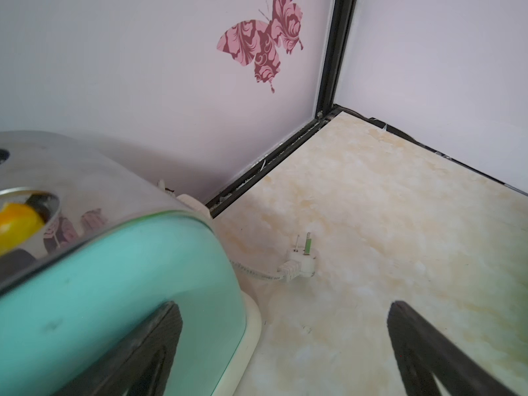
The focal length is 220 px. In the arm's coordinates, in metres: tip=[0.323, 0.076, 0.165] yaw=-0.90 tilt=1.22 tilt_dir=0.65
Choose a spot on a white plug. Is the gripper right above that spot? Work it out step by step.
White plug: at (301, 258)
Where the gripper would land: (270, 368)
Offset right in the picture ≈ 0.031 m
Offset up in the picture ≈ 0.090 m
Picture right, in the arm's axes = (cos(yaw), sin(yaw)) = (cos(-0.90), sin(-0.90)) = (0.622, -0.783)
Picture up, in the arm's axes = (-sin(yaw), cos(yaw)) = (0.783, 0.622)
Move = offset right × picture right + offset up × picture up = 0.031 × (0.622, -0.783) + 0.090 × (0.783, 0.622) = (0.090, 0.032) m
Target = tip + move = (0.323, 0.076) + (0.090, 0.032) = (0.413, 0.108) m
Distance to move = √(0.090² + 0.032²) = 0.096 m
Lined up (within 0.02 m)? 0.096 ≥ 0.02, so no
